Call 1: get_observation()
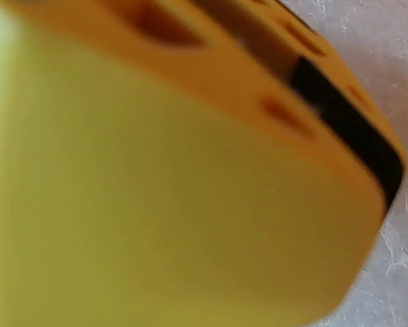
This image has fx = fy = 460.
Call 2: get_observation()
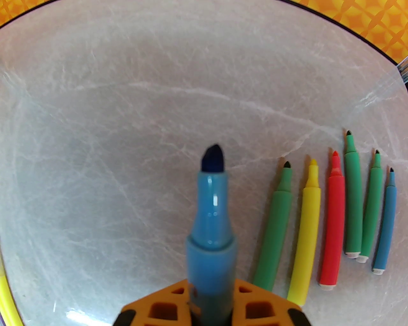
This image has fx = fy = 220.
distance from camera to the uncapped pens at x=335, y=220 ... 15 cm
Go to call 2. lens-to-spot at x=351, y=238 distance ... 15 cm
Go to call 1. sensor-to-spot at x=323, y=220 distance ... 4 cm
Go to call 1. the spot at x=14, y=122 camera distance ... 3 cm
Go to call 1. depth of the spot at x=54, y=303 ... 3 cm
